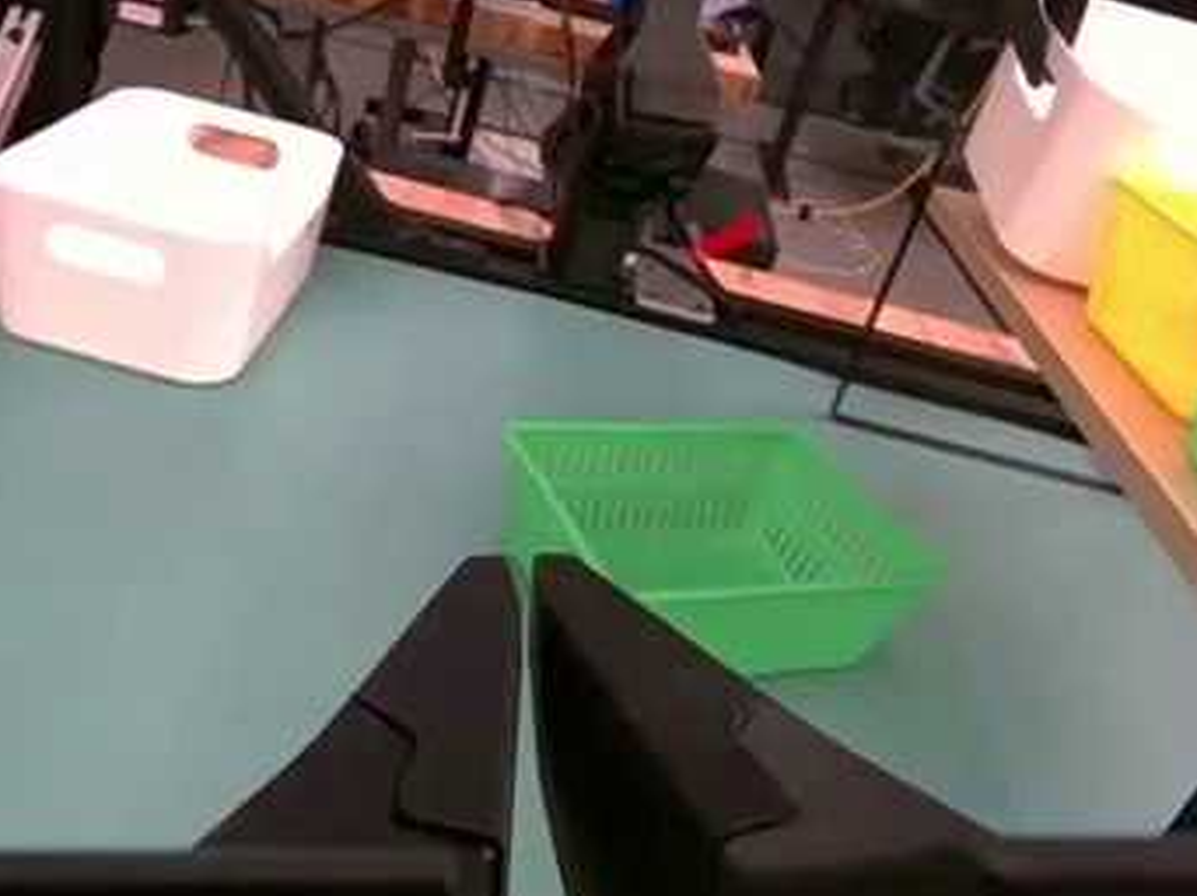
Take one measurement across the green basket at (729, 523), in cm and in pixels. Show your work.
Real span ≈ 16.4 cm
Edges: (512, 549), (925, 549)
Span in pixels = 925 − 512 = 413 px
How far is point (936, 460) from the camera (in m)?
0.655
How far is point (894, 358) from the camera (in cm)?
74.1
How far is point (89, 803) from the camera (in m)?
0.337
